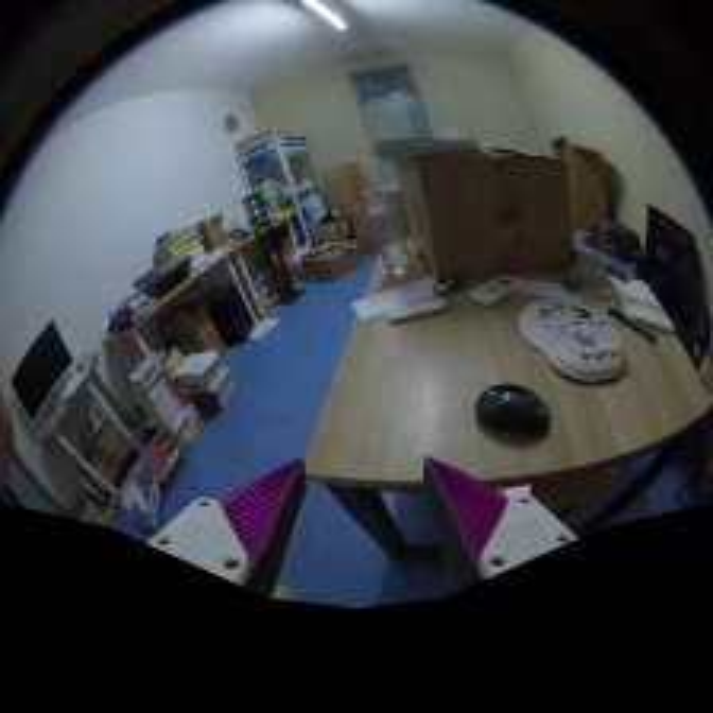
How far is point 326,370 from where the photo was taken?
1684mm

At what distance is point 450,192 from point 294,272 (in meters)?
2.637

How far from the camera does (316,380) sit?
163.4 centimetres

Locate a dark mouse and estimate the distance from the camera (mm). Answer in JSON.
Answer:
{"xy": [510, 409], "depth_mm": 291}

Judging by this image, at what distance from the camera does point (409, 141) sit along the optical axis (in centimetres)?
48.6

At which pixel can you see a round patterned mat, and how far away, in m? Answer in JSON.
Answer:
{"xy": [577, 335], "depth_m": 0.384}

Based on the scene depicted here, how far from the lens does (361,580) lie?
0.711 meters

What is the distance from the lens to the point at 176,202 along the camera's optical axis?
1.954 metres

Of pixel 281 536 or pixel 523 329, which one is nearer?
pixel 281 536

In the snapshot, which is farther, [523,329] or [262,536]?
[523,329]

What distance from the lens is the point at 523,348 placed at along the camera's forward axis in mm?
404

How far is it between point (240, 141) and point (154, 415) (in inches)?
135.40

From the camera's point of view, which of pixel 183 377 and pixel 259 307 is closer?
pixel 183 377

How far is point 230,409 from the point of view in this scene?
5.248 feet

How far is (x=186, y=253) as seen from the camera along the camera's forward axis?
1917 millimetres

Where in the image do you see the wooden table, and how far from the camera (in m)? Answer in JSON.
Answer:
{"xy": [431, 383], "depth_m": 0.401}

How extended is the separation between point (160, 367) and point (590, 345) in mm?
1785

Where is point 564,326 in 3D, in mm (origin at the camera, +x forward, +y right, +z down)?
(412, 390, -55)

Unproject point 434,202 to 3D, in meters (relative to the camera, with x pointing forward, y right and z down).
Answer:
(0.528, 0.170, -0.337)

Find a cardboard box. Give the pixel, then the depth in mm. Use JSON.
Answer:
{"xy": [485, 211], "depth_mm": 523}

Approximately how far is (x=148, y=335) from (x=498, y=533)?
7.840ft
